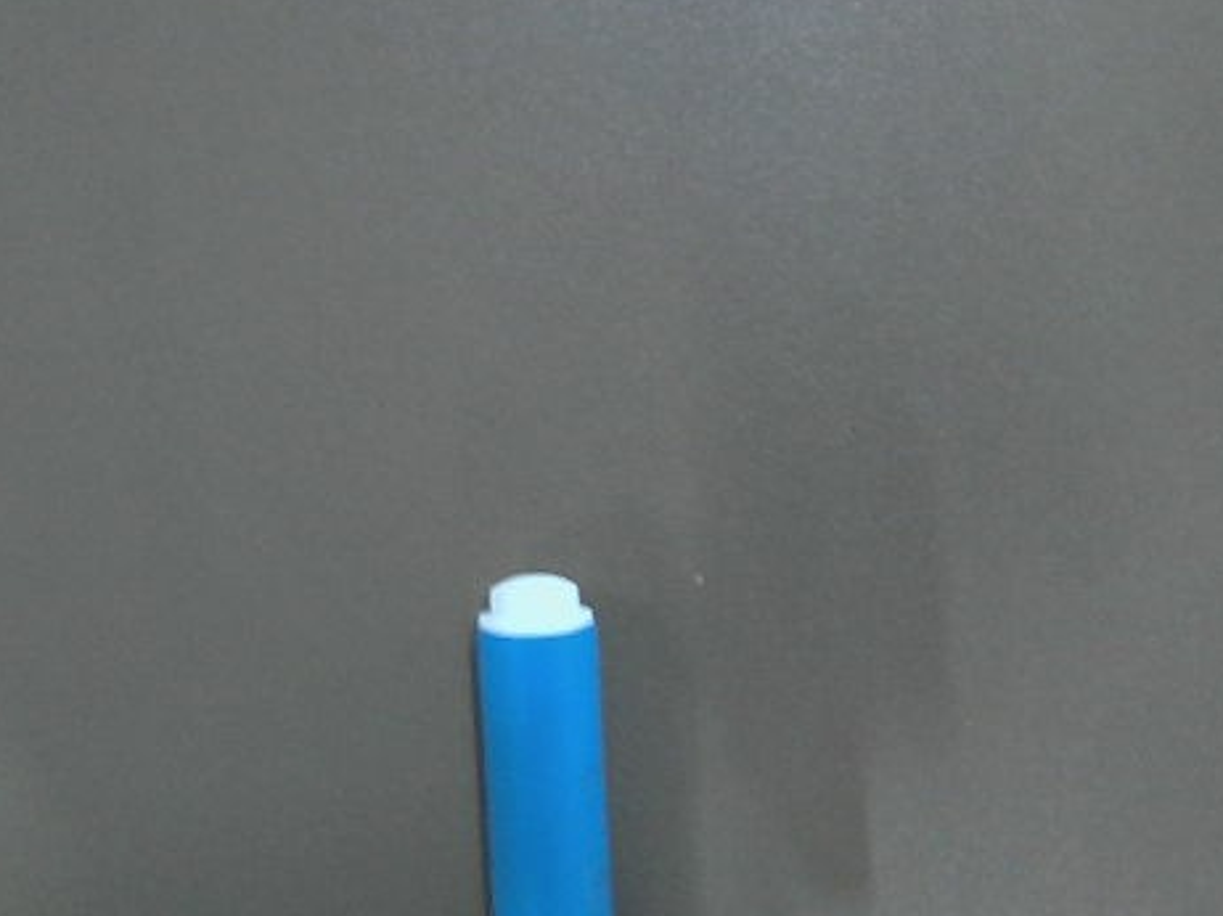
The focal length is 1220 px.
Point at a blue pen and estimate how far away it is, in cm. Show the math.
Position in the image: (538, 652)
Edges: (486, 770), (602, 764)
Span in the image = √((602 − 486)² + (770 − 764)²) = 116 px
Physical span ≈ 1.5 cm
Distance from the camera = focal length × physical span ÷ span in the image = 1220 × 1.5 ÷ 116 = 15.8 cm
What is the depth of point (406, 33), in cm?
17.6
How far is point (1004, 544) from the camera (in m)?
0.167
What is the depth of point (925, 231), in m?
0.171
